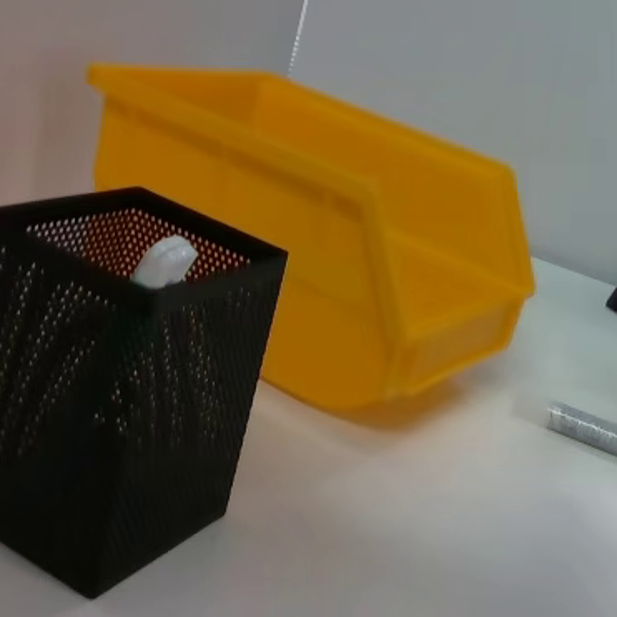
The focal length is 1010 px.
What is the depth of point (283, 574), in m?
0.371
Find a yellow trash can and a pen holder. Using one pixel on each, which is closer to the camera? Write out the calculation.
Yellow trash can: at (251, 172), depth: about 47.9 cm
Pen holder: at (107, 388), depth: about 31.4 cm
Depths: 31.4 < 47.9
Answer: pen holder
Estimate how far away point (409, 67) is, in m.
0.878
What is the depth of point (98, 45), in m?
0.639
